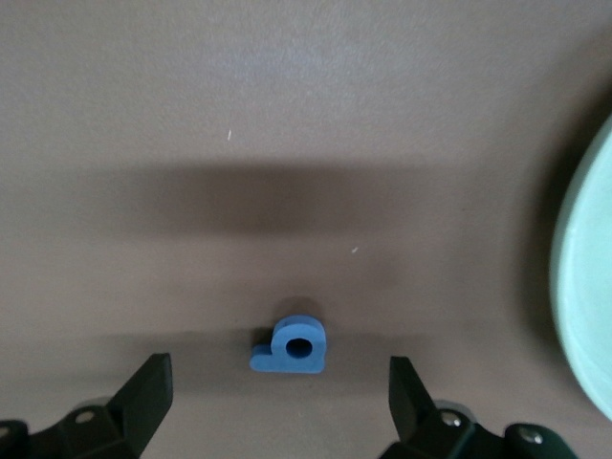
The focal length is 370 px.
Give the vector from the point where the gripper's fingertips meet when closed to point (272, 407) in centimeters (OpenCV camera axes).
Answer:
(-0.7, 2.5, 1.3)

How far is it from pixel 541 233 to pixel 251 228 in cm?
12.4

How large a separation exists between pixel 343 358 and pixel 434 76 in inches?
4.96

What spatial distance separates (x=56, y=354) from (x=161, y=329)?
0.050 m

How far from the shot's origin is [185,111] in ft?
0.465

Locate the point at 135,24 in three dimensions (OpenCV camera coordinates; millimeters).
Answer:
(-63, -75, 134)

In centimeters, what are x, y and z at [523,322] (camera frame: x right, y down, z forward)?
(9.8, 4.2, 16.7)

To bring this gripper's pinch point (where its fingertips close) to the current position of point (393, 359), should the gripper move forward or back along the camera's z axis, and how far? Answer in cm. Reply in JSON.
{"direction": "back", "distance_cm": 2.3}

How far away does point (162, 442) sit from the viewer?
0.590ft

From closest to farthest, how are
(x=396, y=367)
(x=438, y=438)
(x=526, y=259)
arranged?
(x=438, y=438)
(x=396, y=367)
(x=526, y=259)

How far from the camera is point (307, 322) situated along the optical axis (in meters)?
0.160

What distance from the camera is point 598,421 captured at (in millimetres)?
181

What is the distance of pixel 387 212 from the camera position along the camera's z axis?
154 millimetres

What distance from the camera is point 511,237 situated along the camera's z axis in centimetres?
15.8

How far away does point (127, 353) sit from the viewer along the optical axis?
0.167 metres

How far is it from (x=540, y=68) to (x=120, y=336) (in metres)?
0.207

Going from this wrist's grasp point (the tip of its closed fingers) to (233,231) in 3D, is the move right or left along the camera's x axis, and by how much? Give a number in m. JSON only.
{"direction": "left", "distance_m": 0.020}

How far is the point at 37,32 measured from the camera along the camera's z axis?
13.4 centimetres

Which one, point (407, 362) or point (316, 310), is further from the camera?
point (316, 310)

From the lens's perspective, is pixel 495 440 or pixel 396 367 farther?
pixel 396 367

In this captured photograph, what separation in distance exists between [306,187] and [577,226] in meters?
0.099

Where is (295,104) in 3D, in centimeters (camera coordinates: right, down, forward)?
(-0.5, -4.9, 14.2)

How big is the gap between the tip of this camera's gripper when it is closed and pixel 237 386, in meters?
0.028

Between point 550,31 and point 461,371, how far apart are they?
0.147 meters

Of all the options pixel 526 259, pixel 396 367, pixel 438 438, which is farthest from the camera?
pixel 526 259

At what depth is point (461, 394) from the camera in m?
0.177

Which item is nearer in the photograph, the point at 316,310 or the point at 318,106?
the point at 318,106
